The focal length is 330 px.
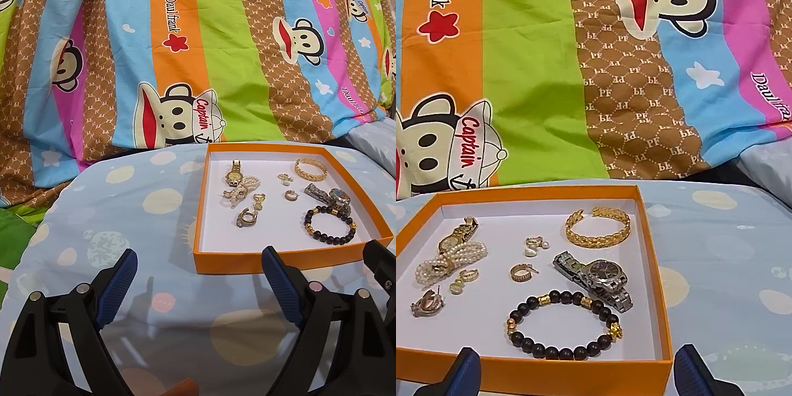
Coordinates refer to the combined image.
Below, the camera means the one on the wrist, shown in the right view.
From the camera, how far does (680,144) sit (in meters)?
0.436

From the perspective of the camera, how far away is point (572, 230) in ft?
0.995

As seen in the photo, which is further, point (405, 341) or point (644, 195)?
point (644, 195)

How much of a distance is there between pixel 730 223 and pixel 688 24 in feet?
1.337

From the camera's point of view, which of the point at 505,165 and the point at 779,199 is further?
the point at 505,165

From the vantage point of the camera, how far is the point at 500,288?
231 millimetres

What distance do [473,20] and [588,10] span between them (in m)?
0.187

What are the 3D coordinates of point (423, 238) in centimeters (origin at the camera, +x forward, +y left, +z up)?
(28.8, 16.1, -3.3)

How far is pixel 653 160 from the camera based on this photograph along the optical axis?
463 millimetres

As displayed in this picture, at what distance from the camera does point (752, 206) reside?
353 millimetres

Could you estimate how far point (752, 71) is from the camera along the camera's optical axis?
55.1cm

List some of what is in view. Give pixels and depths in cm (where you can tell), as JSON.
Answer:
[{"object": "dark bead bracelet", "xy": [562, 324]}, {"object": "gold bangle", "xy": [600, 225]}, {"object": "silver watch", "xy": [597, 278], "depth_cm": 21.0}, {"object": "gold watch", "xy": [457, 237], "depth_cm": 28.2}, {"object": "pearl bracelet", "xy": [449, 262]}, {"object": "orange tray", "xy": [522, 378], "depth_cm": 14.1}]

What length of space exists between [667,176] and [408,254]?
13.41 inches

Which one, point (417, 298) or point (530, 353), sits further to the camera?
point (417, 298)

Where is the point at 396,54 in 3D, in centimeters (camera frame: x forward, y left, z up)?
(43.3, 30.3, 24.7)

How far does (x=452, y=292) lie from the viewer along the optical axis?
225 millimetres

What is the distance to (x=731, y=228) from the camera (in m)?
0.305

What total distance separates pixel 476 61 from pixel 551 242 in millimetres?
348
